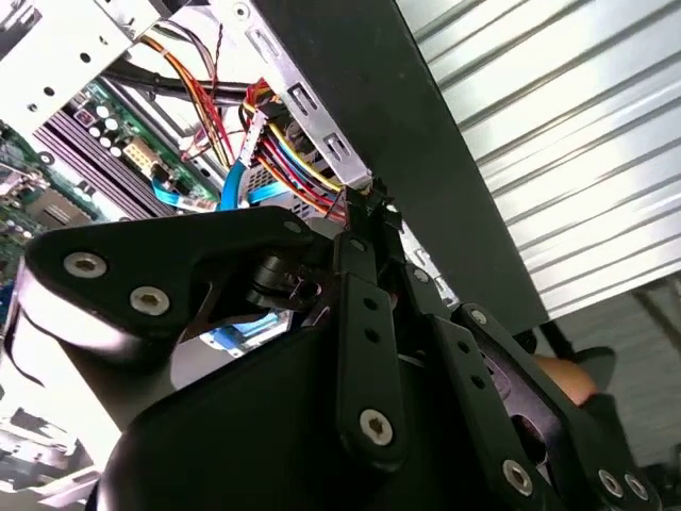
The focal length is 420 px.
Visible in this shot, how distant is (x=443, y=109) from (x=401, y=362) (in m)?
0.097

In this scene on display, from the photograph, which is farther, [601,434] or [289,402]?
[601,434]

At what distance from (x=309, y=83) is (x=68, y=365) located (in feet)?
0.374

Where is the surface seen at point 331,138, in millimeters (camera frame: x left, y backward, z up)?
(3, -158, 43)

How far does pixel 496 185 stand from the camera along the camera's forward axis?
387 mm

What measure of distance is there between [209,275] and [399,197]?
0.101 meters

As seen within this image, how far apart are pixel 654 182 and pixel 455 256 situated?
0.313 m

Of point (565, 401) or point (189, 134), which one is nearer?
point (565, 401)

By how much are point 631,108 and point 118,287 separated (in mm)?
405

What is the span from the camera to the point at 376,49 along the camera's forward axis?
13.5 cm

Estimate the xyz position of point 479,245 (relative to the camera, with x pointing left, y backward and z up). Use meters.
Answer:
(-0.064, -0.191, 0.004)

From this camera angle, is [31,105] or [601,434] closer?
[601,434]

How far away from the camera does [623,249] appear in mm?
439

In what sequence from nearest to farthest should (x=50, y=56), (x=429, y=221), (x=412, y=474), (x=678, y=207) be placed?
(x=412, y=474) → (x=50, y=56) → (x=429, y=221) → (x=678, y=207)

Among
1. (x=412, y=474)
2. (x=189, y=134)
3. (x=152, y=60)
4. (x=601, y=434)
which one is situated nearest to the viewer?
(x=412, y=474)

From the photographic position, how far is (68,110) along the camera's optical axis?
296 mm

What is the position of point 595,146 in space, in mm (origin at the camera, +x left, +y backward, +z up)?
(-223, -363, 93)

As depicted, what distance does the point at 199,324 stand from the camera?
3.78 inches

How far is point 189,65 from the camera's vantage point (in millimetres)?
284

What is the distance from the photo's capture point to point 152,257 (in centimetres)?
7.8

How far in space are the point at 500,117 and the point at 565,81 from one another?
5.3 centimetres

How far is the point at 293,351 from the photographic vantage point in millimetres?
79

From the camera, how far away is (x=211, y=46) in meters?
0.287
